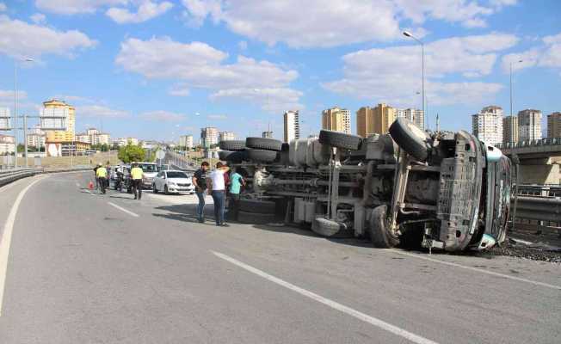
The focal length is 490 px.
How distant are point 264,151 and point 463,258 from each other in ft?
20.9

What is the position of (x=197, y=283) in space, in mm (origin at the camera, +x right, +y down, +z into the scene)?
(-1062, 1425, 6281)

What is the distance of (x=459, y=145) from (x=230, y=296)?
5.17 m

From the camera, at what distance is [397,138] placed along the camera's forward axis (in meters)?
9.11

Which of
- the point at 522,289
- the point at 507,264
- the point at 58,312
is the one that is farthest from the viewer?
the point at 507,264

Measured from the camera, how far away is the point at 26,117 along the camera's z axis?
47562mm

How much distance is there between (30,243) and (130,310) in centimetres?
511

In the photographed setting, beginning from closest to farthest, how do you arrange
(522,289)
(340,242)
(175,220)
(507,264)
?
(522,289) < (507,264) < (340,242) < (175,220)

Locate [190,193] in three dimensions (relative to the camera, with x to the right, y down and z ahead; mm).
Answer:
(-4866, 1187, 26578)

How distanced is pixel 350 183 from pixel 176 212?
724cm

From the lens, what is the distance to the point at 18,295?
574 centimetres

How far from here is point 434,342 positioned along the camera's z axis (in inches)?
167

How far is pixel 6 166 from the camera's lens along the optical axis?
53406mm

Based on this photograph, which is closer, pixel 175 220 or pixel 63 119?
pixel 175 220

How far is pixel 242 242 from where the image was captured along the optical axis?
9.78 m

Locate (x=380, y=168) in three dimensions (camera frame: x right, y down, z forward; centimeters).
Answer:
(205, -6, 1006)

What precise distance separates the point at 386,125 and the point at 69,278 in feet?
106

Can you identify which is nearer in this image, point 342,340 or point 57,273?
point 342,340

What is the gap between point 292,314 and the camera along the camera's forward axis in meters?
5.02

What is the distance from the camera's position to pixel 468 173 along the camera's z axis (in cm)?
849

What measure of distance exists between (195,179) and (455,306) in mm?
9347

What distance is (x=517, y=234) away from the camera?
10680 millimetres

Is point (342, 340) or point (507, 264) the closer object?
point (342, 340)
